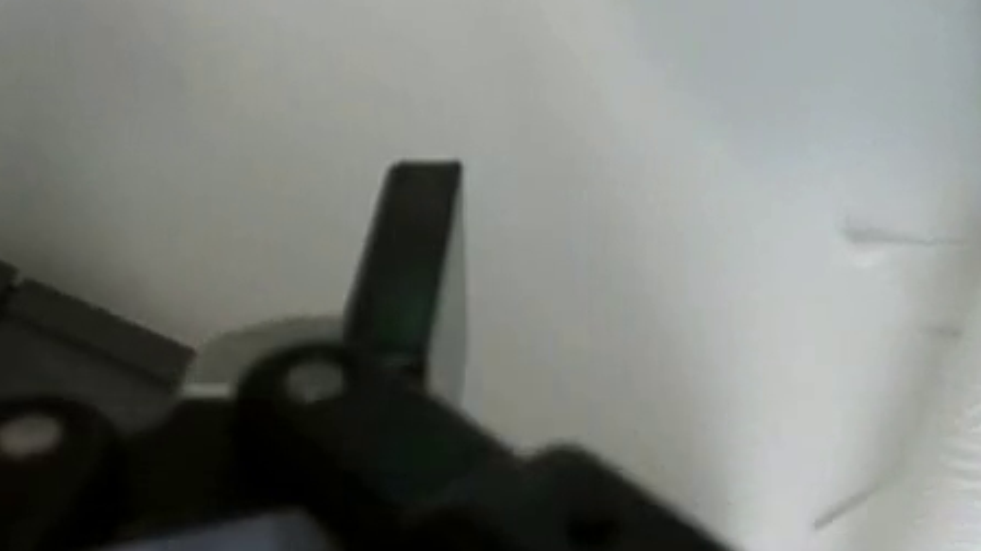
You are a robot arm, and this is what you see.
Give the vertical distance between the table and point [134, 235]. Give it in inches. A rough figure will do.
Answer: 0 inches
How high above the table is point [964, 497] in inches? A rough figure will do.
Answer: 2 inches
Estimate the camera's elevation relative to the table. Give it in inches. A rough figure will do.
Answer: 22 inches
